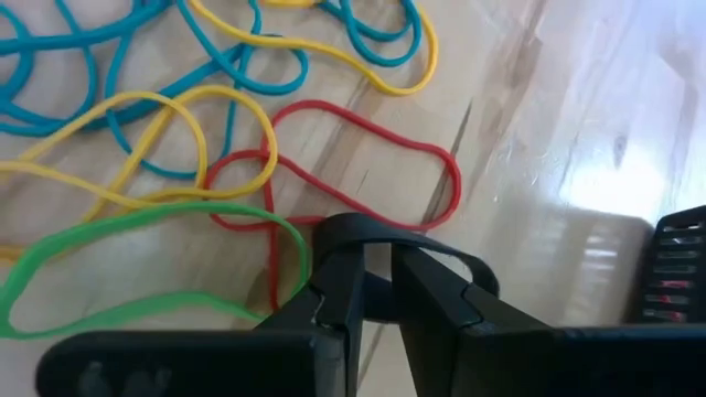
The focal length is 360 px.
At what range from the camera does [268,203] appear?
0.360 feet

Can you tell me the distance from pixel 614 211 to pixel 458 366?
149mm

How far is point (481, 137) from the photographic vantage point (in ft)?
0.471

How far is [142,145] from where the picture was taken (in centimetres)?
9.8

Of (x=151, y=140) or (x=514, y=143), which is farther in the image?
(x=514, y=143)

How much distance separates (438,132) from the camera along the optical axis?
137mm

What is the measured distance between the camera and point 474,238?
0.137m

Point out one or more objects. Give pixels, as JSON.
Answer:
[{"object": "red band", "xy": [376, 167]}, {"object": "black rubber band", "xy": [376, 237]}, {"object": "green band", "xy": [154, 264]}]

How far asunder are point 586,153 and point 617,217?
0.111 feet

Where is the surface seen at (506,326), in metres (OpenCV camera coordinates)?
(0.026, 0.022, 0.060)

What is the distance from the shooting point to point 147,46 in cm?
10.3

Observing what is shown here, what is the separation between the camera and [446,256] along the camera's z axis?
13.1cm

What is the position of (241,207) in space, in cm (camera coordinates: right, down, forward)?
(-3.2, 0.3, 10.5)

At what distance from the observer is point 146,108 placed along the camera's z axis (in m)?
0.100

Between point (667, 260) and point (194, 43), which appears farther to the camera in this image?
point (667, 260)

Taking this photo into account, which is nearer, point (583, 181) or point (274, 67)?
point (274, 67)

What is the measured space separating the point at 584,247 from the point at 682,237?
0.137ft

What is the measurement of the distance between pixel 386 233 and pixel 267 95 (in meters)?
0.057
